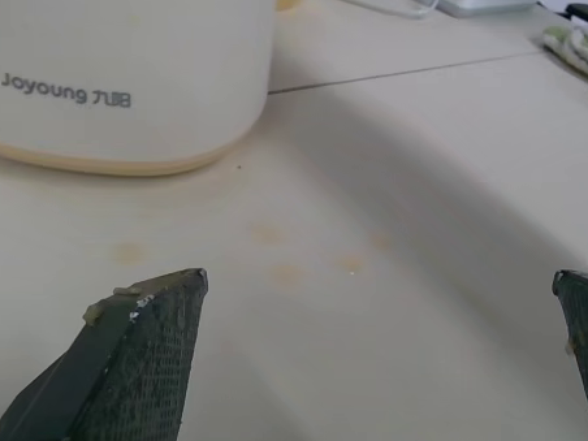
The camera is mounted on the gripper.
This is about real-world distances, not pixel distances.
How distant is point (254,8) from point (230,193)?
About 7.0cm apart.
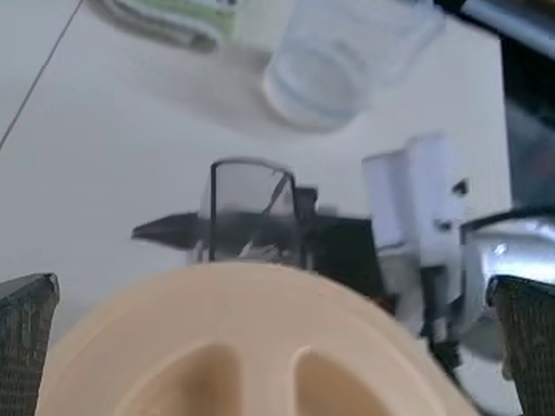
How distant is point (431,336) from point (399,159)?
About 6.9cm apart.
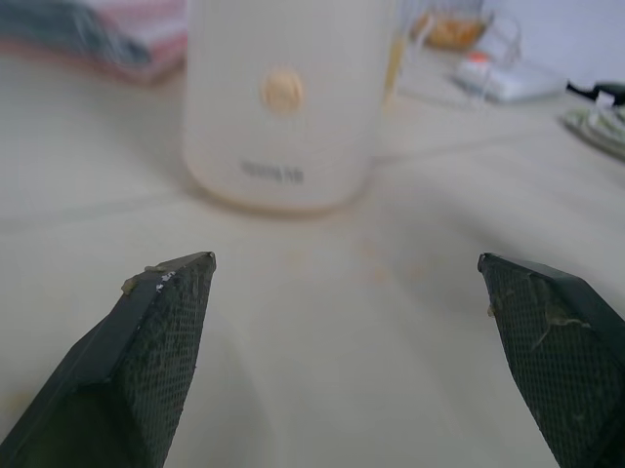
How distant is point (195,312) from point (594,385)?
About 7.6cm apart.
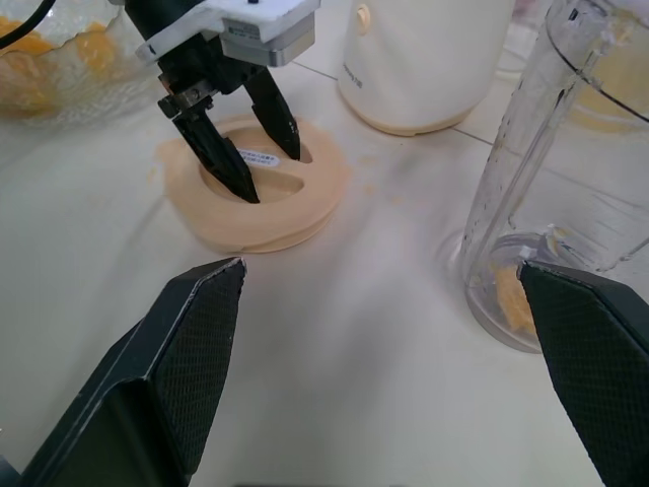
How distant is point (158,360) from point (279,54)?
About 16.3cm apart.
